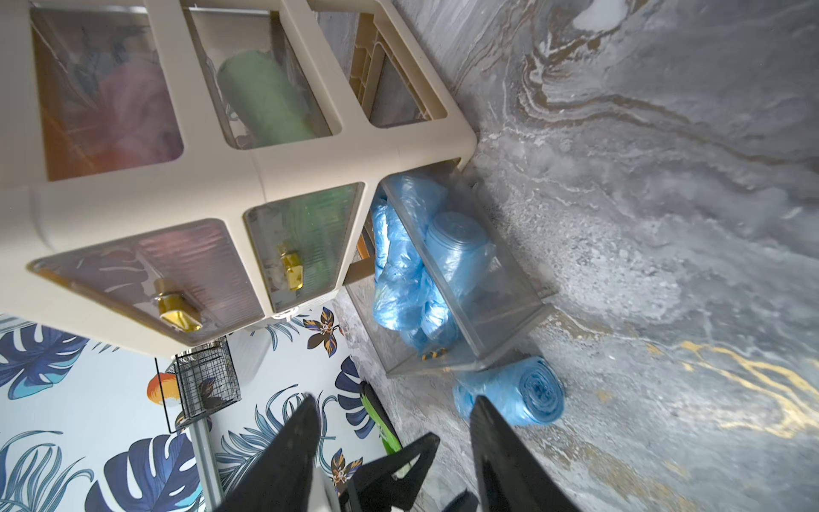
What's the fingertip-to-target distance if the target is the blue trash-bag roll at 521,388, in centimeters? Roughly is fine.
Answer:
The distance separating the blue trash-bag roll at 521,388 from the fingertips is 13 cm.
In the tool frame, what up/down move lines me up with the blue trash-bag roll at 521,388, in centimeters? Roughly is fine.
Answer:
For the arm to point straight at the blue trash-bag roll at 521,388, its up/down shift in gripper coordinates is 7 cm down.
